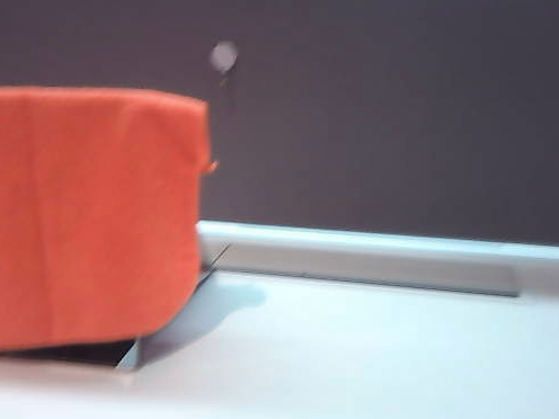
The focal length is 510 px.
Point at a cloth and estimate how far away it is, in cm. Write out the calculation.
Location: (61, 215)
Opposite edges: (72, 88), (72, 344)
Apparent size = 344 - 88 = 256 px
Actual size ≈ 21.3 cm
Depth = focal length · actual size / apparent size = 510 · 21.3 / 256 = 42.4 cm
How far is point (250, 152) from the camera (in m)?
0.701
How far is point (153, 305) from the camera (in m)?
0.437
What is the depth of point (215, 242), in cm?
73.1
